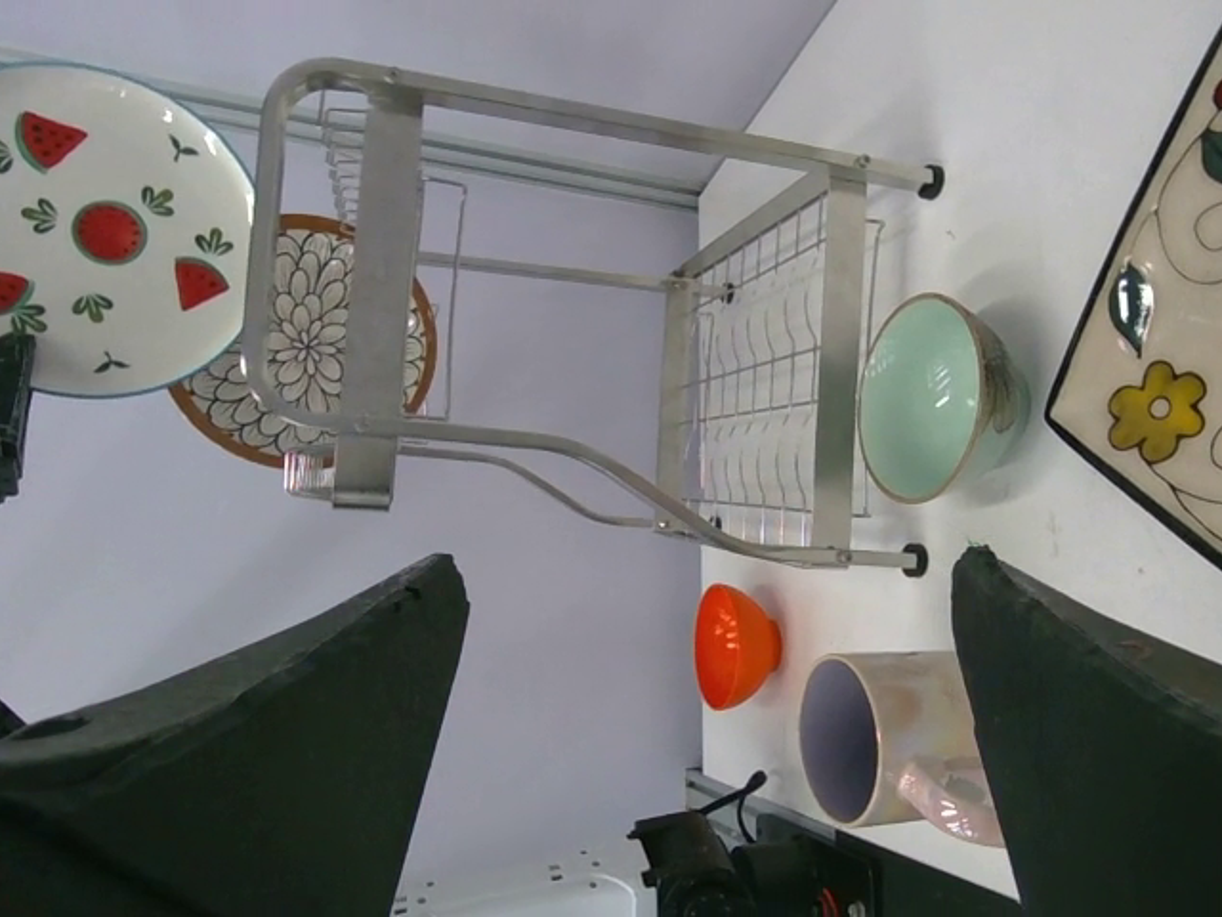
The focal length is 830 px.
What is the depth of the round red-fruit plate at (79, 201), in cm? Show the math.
Physical size ≈ 20.1 cm
Opposite edges: (78, 65), (78, 396)
Apparent size = 396 - 65 = 331 px
Distance from the camera = focal length × physical size / apparent size = 830 × 20.1 / 331 = 50.4 cm
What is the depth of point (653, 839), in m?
0.64
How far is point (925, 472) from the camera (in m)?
0.48
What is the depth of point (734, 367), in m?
0.85
